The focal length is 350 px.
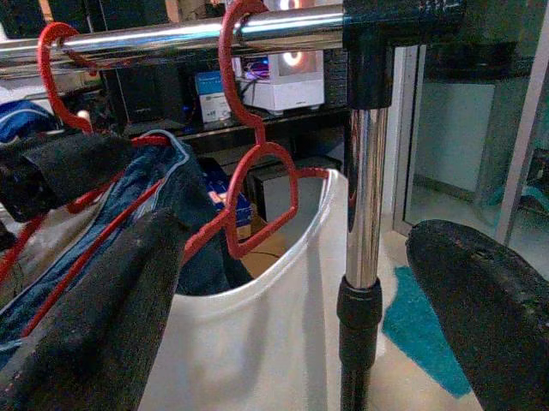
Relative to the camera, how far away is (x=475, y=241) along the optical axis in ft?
0.255

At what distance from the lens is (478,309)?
73mm

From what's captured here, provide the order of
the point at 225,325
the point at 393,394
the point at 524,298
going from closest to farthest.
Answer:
1. the point at 524,298
2. the point at 225,325
3. the point at 393,394

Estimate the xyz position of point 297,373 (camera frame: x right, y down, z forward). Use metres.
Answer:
(0.019, 0.147, 0.293)

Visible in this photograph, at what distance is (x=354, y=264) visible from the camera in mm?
241

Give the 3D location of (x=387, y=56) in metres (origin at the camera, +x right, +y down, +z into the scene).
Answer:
(0.059, -0.077, 0.182)

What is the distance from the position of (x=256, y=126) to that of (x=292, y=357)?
0.193 m

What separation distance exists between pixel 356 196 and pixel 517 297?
0.157 m

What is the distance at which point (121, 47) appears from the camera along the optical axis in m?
0.206

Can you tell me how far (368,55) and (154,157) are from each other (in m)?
0.226

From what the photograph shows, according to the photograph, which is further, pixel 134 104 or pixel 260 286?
pixel 134 104

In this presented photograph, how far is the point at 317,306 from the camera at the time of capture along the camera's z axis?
290 mm

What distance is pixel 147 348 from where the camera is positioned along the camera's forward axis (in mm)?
75

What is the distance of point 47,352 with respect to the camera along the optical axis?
2.11 inches

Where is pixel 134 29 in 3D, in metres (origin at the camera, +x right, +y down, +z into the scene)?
(-0.084, -0.102, 0.205)

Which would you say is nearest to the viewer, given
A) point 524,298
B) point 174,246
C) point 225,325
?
point 524,298

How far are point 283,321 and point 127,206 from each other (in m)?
0.162

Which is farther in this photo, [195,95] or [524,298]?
[195,95]

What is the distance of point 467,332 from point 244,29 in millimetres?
178

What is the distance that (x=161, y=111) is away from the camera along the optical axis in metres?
0.993

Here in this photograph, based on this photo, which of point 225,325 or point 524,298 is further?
point 225,325

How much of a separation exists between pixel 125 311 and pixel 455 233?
0.075 m

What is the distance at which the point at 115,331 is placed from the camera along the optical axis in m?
0.061
